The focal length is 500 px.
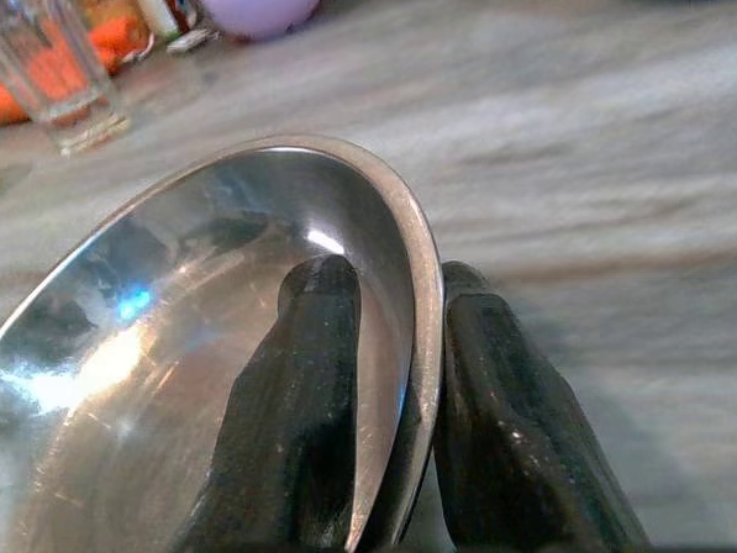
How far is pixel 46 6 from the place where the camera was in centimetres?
31.5

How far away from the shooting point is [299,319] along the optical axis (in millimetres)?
74

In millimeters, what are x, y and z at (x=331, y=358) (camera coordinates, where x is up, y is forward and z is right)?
(-11, 67, -5)

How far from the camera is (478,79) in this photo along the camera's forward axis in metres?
0.248

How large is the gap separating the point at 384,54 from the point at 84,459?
275 millimetres

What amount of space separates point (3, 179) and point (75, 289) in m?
0.278

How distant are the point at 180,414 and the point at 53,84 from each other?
11.86 inches

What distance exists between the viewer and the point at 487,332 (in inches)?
2.82

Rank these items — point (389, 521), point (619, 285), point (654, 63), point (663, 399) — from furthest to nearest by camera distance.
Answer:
1. point (654, 63)
2. point (619, 285)
3. point (663, 399)
4. point (389, 521)

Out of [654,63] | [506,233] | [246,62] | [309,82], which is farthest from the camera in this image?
[246,62]

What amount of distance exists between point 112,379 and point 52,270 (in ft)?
0.133

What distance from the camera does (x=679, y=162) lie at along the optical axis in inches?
6.21

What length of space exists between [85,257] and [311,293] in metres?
0.117

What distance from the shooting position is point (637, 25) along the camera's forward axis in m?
0.239

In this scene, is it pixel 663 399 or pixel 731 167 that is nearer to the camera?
pixel 663 399

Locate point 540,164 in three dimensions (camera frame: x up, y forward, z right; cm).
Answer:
(4.0, 17.9, 6.1)

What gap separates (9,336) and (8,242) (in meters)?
0.153

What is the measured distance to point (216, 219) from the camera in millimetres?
162

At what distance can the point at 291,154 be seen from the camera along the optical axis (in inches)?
5.27

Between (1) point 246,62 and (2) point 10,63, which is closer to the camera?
(2) point 10,63

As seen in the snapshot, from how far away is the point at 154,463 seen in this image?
0.455 ft

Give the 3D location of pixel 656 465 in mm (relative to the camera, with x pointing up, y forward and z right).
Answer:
(-36, 96, 55)

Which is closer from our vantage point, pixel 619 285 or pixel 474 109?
pixel 619 285
